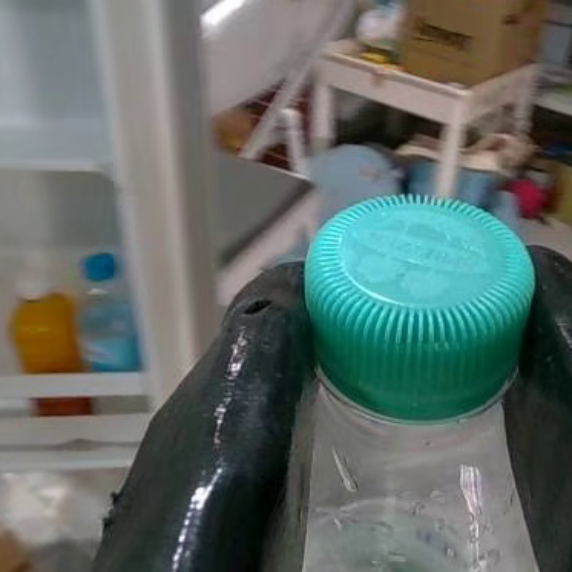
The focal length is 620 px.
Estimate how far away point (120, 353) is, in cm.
58.6
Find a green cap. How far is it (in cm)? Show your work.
Location: (417, 281)
Endpoints: (309, 309), (528, 309)
Size in pixels = 528 - 309 = 219 px
Actual size ~ 2.8 cm
Depth = focal length * actual size / size in pixels = 620 * 2.8 / 219 = 7.9 cm
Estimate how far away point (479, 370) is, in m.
0.08
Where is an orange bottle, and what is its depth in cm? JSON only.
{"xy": [43, 316], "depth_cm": 57.8}
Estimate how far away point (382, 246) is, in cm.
8.8
